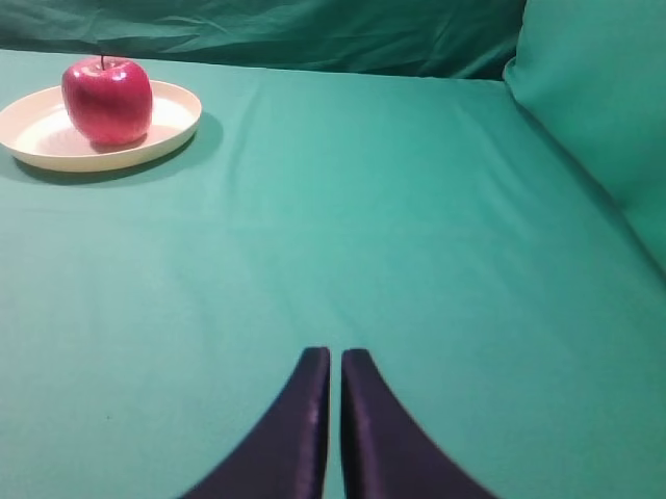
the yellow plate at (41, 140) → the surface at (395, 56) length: 18 in
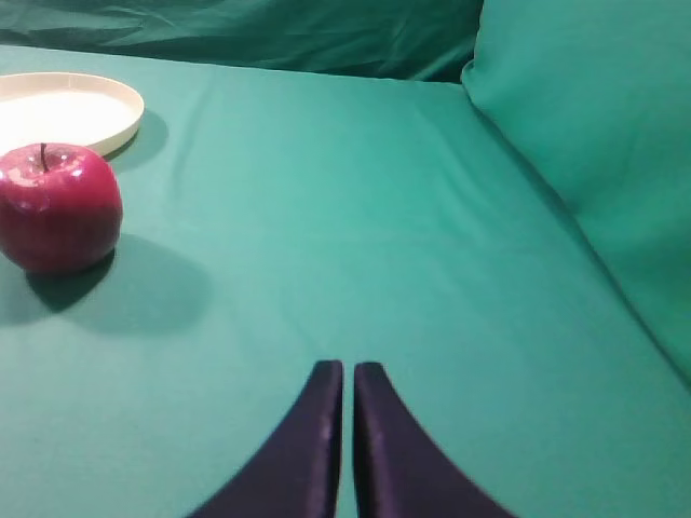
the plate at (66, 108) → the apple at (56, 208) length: 11 in
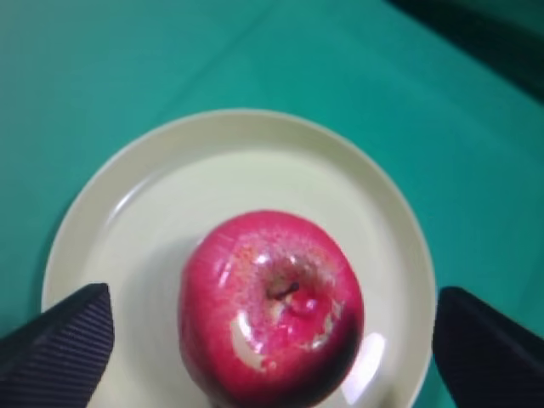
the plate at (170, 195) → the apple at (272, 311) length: 4 in
